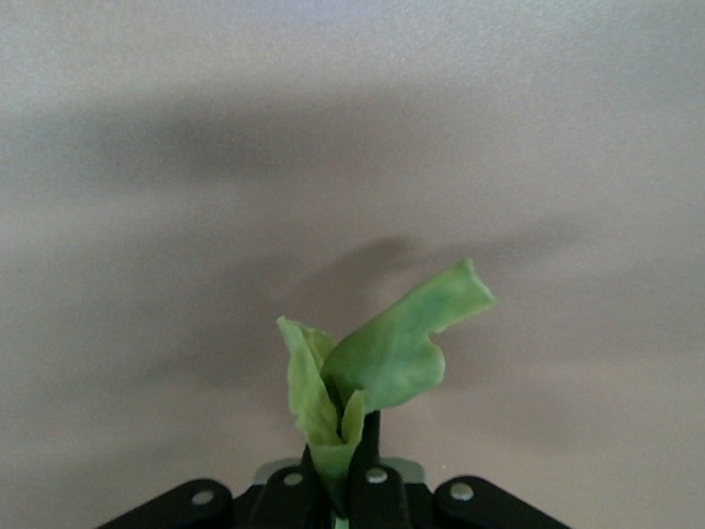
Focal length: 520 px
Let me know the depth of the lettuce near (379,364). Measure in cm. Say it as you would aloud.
Fourteen centimetres

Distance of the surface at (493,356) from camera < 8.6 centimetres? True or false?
False

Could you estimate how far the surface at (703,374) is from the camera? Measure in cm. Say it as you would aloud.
Twenty centimetres

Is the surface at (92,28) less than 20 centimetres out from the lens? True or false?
True

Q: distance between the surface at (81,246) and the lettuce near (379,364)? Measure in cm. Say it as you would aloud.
Twelve centimetres

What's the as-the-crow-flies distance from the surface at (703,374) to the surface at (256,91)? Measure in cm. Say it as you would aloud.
Twenty centimetres

